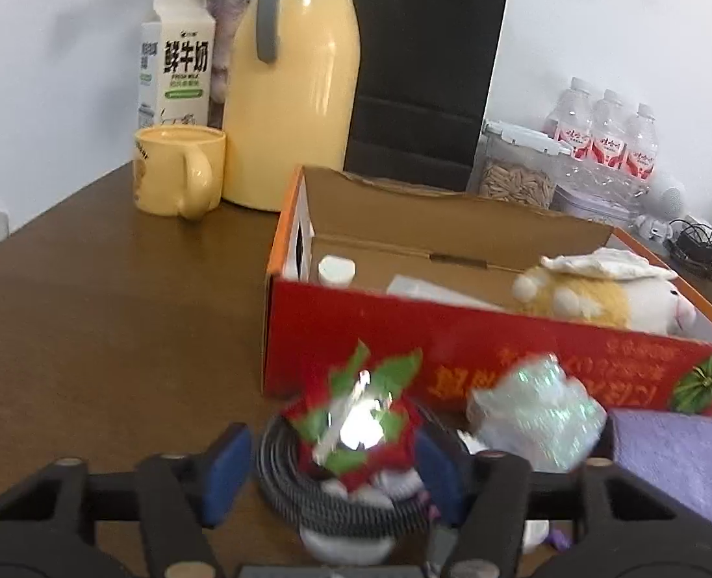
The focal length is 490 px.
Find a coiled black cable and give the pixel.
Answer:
[338, 496]

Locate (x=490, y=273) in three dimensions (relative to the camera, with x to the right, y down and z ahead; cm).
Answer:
(13.1, -1.6, 45.9)

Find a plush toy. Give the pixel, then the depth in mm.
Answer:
(604, 296), 277 mm

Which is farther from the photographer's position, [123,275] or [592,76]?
[592,76]

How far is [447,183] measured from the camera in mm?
627

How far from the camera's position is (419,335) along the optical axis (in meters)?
0.231

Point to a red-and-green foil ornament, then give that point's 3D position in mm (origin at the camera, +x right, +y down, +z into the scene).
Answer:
[359, 418], at (2, 53, 195)

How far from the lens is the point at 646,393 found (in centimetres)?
26.3

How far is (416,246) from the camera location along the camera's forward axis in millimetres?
458

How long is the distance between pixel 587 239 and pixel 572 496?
430 millimetres

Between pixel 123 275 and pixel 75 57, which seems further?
pixel 75 57

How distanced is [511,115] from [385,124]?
9.06 inches

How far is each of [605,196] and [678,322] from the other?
0.460 metres

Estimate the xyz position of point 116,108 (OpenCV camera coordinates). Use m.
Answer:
(-0.393, -0.307, 0.696)

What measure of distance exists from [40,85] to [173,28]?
0.395 metres

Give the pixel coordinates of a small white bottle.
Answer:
[336,270]

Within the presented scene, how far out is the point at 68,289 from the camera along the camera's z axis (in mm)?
309

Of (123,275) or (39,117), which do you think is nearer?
(123,275)

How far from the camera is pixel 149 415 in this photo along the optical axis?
22.2cm

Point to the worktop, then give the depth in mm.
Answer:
[44, 346], 249 mm

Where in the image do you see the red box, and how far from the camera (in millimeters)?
(501, 346), 237 millimeters

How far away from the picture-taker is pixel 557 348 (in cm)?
24.0

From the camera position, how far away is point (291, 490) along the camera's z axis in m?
0.178
